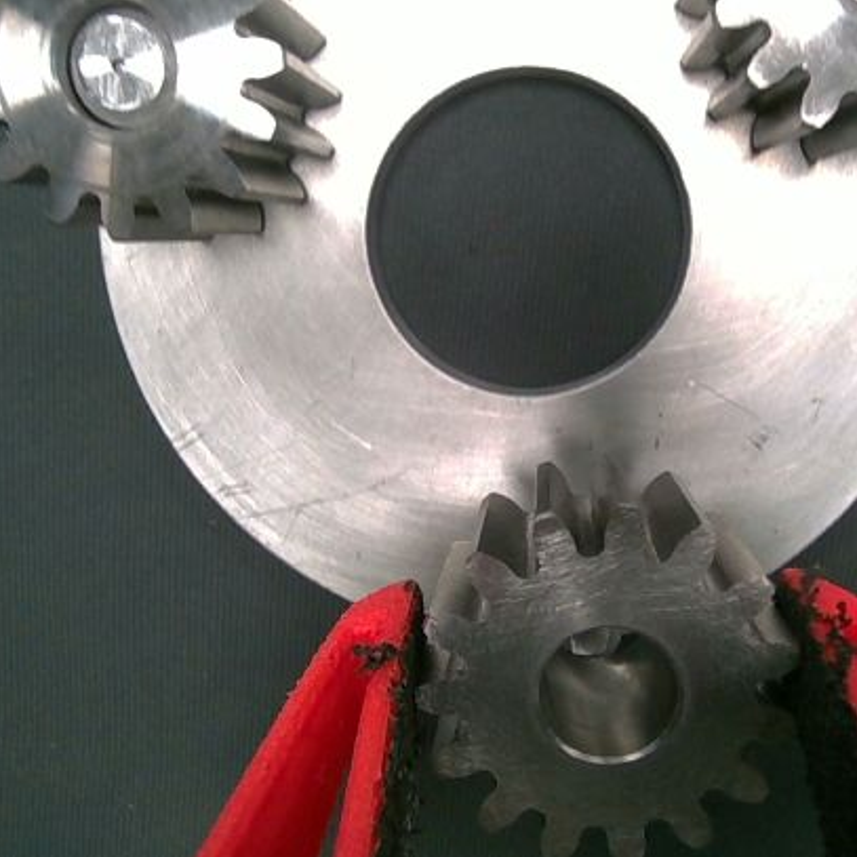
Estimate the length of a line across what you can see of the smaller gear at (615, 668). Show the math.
Actual span ≈ 3.5 cm
Endpoints: (431, 652), (765, 682)
Span in pixels = √((765 - 431)² + (682 - 652)²) = 335 px
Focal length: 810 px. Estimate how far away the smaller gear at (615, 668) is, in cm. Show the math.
Depth = focal length × actual span / span in pixels = 810 × 3.5 / 335 = 8.5 cm
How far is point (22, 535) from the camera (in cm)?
14.5
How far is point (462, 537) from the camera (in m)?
0.136
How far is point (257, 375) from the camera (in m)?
0.132
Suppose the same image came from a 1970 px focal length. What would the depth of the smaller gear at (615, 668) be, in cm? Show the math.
Depth = focal length × actual span / span in pixels = 1970 × 3.5 / 335 = 20.6 cm
